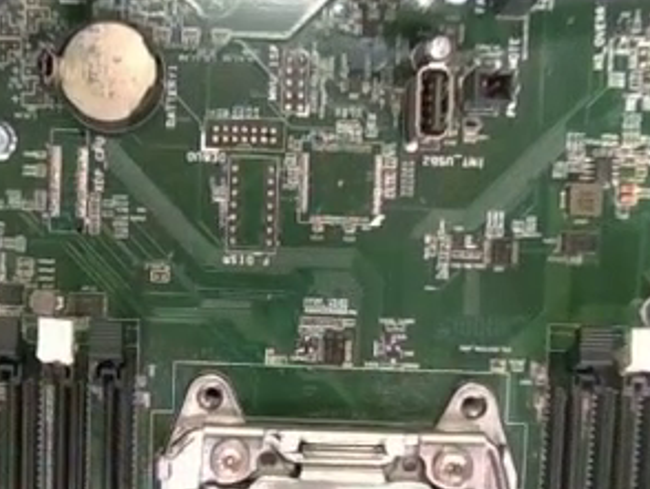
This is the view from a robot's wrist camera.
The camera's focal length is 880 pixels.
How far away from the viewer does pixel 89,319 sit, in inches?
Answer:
6.7 in
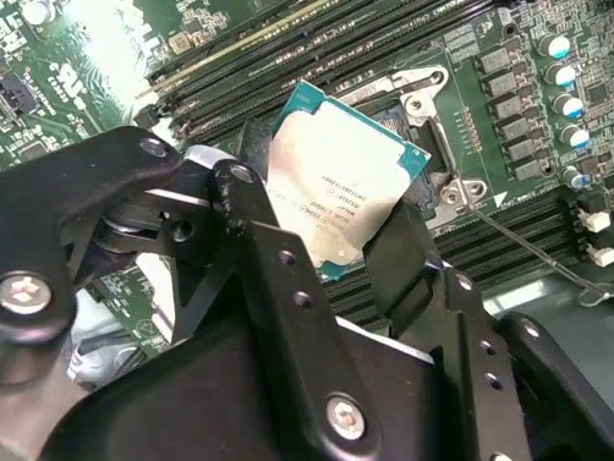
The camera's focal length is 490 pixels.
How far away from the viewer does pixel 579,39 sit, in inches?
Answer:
7.5 in
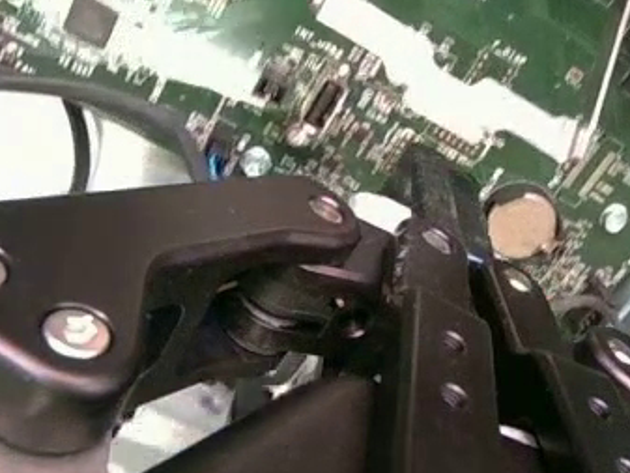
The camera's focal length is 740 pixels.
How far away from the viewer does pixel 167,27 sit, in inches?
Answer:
7.3 in
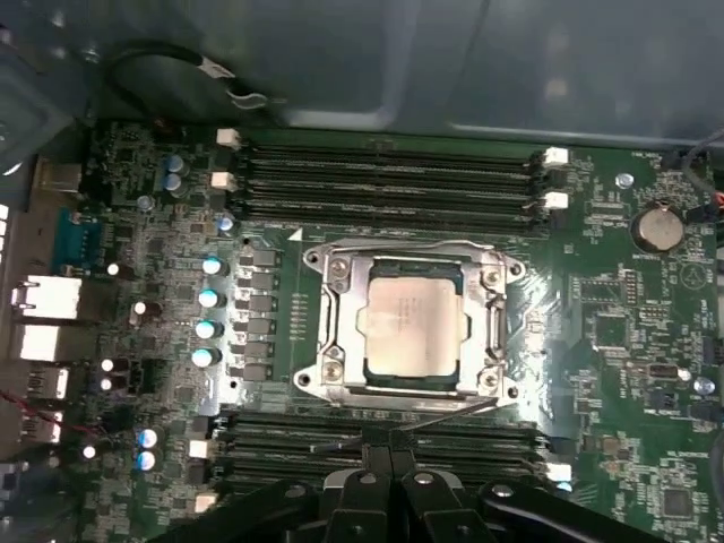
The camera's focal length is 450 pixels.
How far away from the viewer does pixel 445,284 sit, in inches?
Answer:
7.9 in
